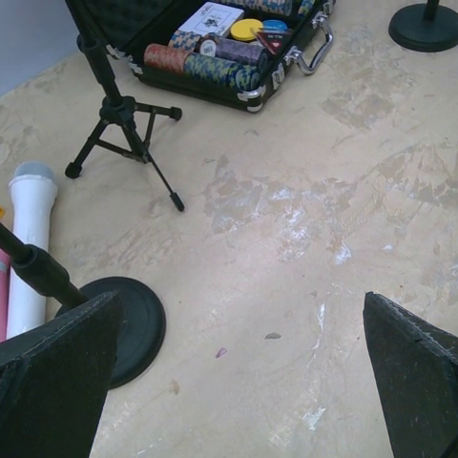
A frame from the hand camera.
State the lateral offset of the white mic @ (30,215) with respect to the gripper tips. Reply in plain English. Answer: The side-to-side move that centers the gripper on the white mic @ (30,215) is 24.4 centimetres left.
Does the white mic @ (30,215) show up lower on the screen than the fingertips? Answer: No.
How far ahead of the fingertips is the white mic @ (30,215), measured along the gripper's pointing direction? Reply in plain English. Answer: The along-axis distance from the fingertips to the white mic @ (30,215) works out to 22.5 centimetres.
